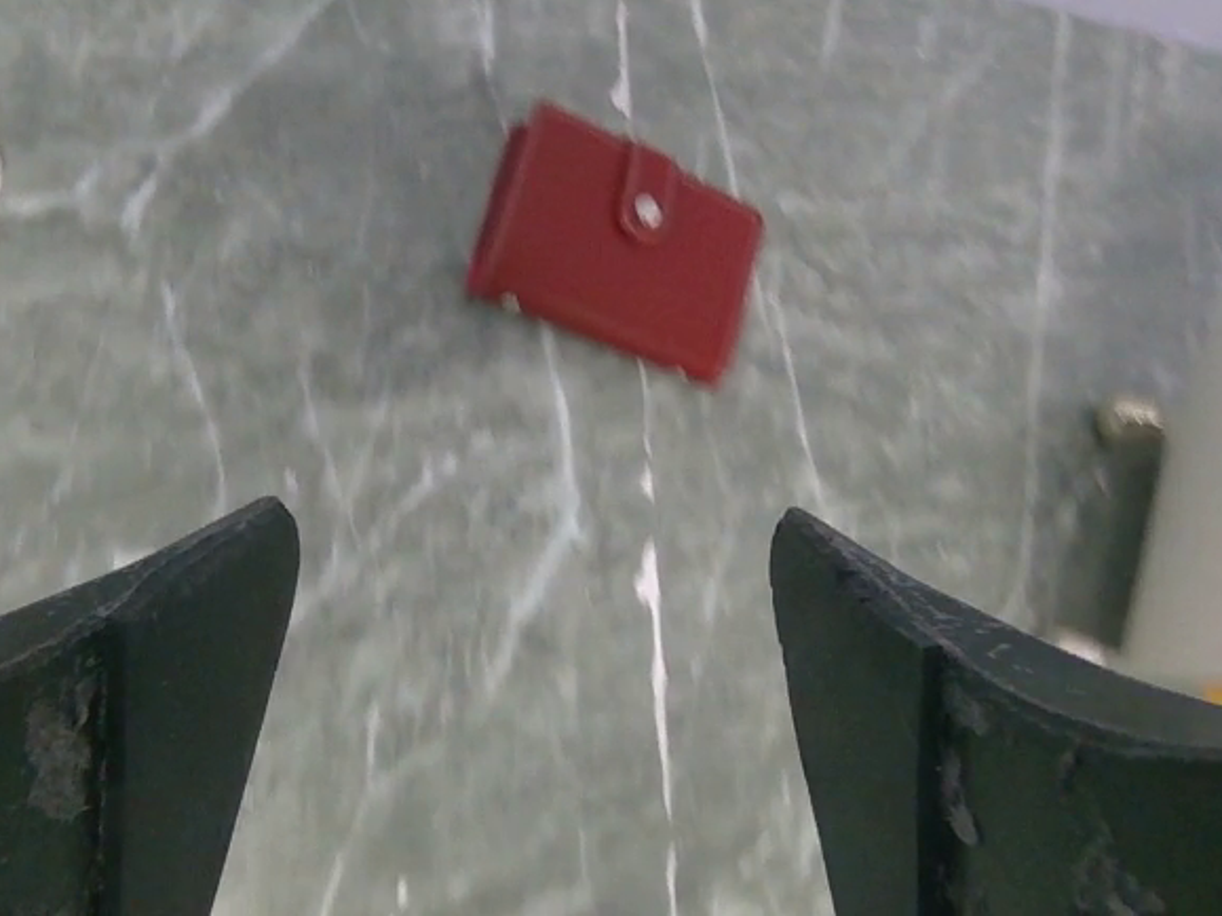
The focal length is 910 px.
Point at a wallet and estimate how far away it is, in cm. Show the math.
Location: (617, 245)
Edges: (492, 193), (747, 288)
Apparent size = sqrt((747 - 492)^2 + (288 - 193)^2) = 272 px
Physical size: about 10.7 cm
Distance = focal length * physical size / apparent size = 910 * 10.7 / 272 = 35.8 cm
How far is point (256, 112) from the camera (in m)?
0.311
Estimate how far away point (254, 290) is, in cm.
30.4
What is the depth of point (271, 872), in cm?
28.3
